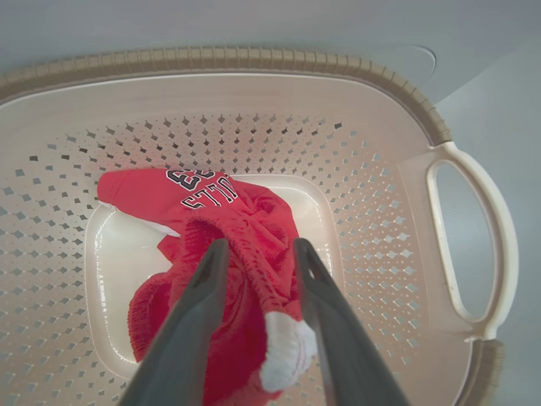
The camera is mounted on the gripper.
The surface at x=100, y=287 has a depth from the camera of 214 mm.
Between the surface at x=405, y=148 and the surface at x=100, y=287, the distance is 245 mm.
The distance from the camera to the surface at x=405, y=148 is 159 mm.
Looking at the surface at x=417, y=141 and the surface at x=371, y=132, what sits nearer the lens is the surface at x=417, y=141.
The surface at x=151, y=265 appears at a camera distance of 228 mm.
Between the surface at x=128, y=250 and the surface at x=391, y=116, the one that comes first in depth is the surface at x=391, y=116.
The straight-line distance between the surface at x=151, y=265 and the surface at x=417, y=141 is 215 mm.
